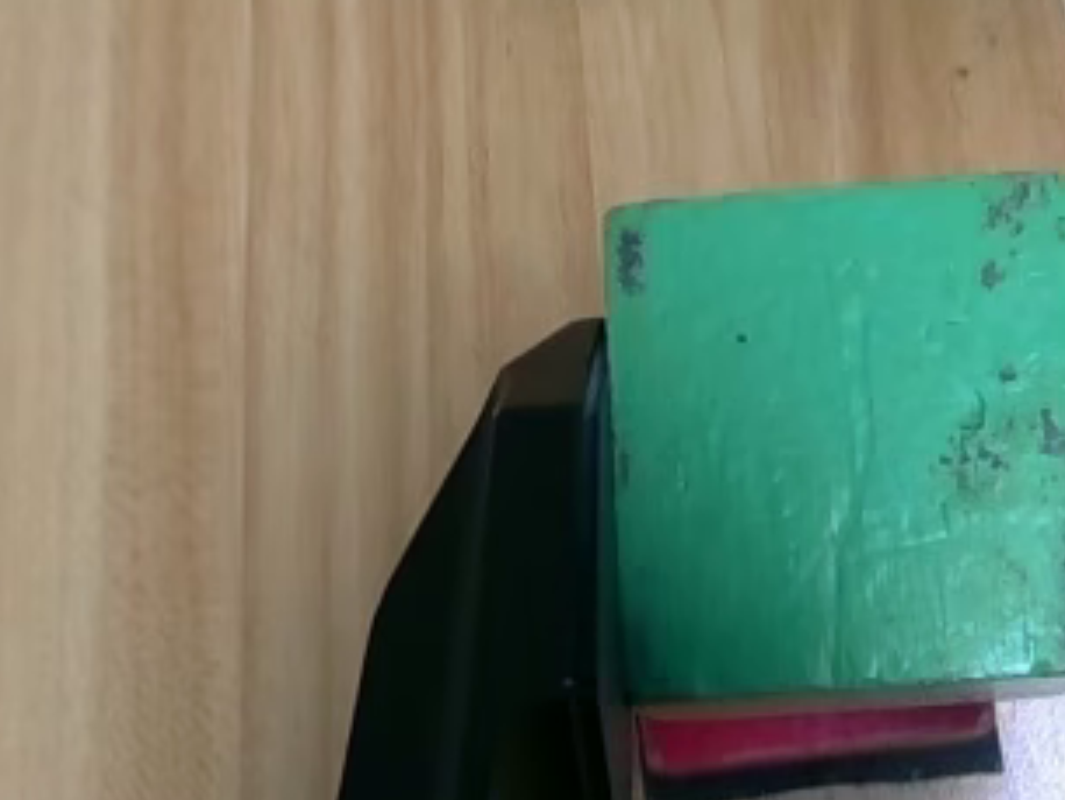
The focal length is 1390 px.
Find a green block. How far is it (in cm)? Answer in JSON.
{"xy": [871, 497], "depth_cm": 10.8}
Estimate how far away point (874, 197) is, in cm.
11.6
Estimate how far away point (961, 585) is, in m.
0.11
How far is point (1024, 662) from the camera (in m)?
0.10
